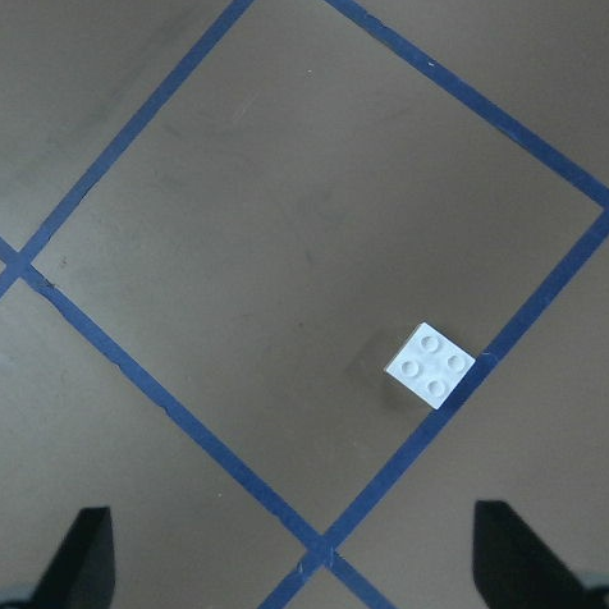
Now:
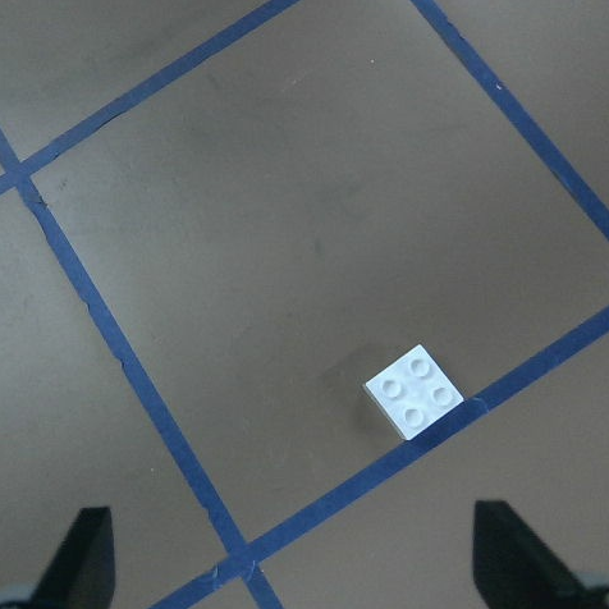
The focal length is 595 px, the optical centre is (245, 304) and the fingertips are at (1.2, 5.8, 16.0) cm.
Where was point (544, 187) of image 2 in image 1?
[496, 145]
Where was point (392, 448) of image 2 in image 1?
[424, 417]
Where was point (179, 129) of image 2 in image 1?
[153, 183]
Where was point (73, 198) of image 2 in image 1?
[76, 273]
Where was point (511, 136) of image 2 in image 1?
[454, 107]
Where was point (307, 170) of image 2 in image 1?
[279, 189]
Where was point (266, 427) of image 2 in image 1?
[309, 430]
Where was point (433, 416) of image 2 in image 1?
[452, 382]
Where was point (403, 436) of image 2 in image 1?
[431, 406]
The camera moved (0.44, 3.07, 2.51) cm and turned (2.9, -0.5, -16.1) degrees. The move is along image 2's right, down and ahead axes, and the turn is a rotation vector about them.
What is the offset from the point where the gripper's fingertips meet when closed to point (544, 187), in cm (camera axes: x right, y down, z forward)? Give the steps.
In image 1: (496, 145)
Lens distortion: small
Corrected for the turn = (496, 145) rotated by (-2.9, 0.5, 16.1) degrees = (530, 252)
Disparity in y = 252 - 187 = 65 px
Pixels from centre = 252 - 304 = -52 px
Depth = (focal length × move down - pixels from centre × move ahead) / disparity = (595 × 3.07 - (-52) × 2.51) / 65 = (1826.65 - (-130.52)) / 65 = 1957.17 / 65 = 30.1 cm
Right of the camera = (x - centre x) × depth / focal length = (544 - 245) × 30.1 / 595 = 15.1 cm
Down from the camera = (y - centre y) × depth / focal length = (187 - 304) × 30.1 / 595 = -5.9 cm
From the fingertips = (right, down, depth) - fingertips = (15.1, -5.9, 30.1) - (1.2, 5.8, 16.0) = (13.9, -11.7, 14.1) cm
Would the fingertips close on that exact spot? no
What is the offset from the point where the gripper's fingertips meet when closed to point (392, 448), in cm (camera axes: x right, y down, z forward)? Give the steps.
In image 1: (424, 417)
Lens distortion: small
Corrected for the turn = (424, 417) rotated by (-2.9, 0.5, 16.1) degrees = (389, 495)
Disparity in y = 495 - 448 = 47 px
Pixels from centre = 495 - 304 = 191 px
Depth = (focal length × move down - pixels from centre × move ahead) / disparity = (595 × 3.07 - 191 × 2.51) / 47 = (1826.65 - 479.41) / 47 = 1347.24 / 47 = 28.7 cm
Right of the camera = (x - centre x) × depth / focal length = (392 - 245) × 28.7 / 595 = 7.1 cm
Down from the camera = (y - centre y) × depth / focal length = (448 - 304) × 28.7 / 595 = 6.9 cm
From the fingertips = (right, down, depth) - fingertips = (7.1, 6.9, 28.7) - (1.2, 5.8, 16.0) = (5.9, 1.1, 12.7) cm
Would the fingertips close on that exact spot? no
